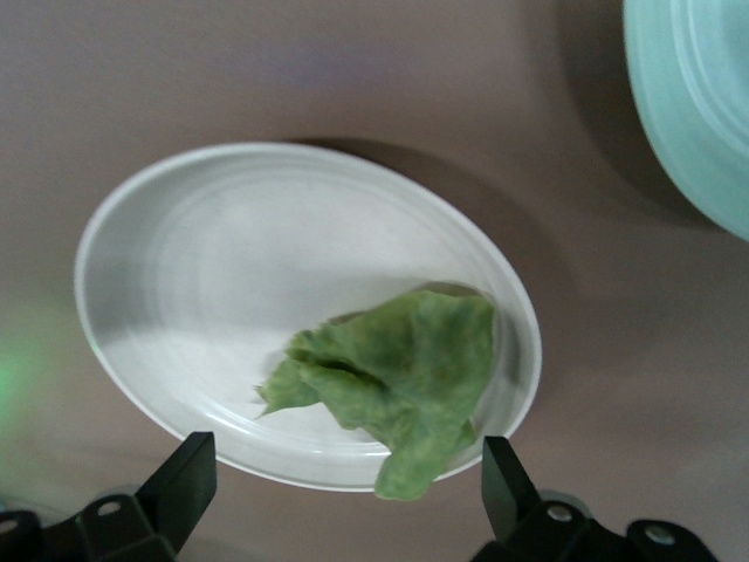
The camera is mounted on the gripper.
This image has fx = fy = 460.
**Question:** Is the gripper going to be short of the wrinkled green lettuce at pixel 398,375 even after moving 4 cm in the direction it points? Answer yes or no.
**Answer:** no

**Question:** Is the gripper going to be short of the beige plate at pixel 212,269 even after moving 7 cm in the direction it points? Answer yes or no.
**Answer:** no

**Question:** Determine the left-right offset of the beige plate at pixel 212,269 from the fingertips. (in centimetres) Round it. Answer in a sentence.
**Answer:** The lateral offset of the beige plate at pixel 212,269 from the gripper fingertips is 6 cm to the left.

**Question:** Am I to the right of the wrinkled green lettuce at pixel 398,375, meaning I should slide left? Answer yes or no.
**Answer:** no

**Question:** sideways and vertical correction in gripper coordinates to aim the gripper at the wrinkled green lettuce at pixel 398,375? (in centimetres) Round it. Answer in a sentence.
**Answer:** To line the gripper up with the wrinkled green lettuce at pixel 398,375 in its own frame, it should move 2 cm to the right and 2 cm up.

